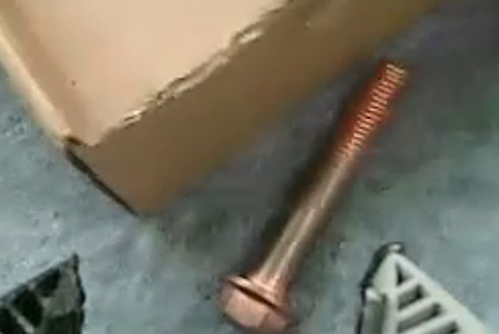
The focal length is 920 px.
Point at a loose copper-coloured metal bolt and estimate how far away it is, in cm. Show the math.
Position in the image: (313, 189)
Endpoints: (241, 326), (404, 88)
Span in pixels = √((404 − 241)² + (326 − 88)²) = 288 px
Actual span ≈ 7.1 cm
Depth = focal length × actual span / span in pixels = 920 × 7.1 / 288 = 22.7 cm
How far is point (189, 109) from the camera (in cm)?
20.3
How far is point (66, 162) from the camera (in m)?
0.253
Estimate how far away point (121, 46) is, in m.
0.258
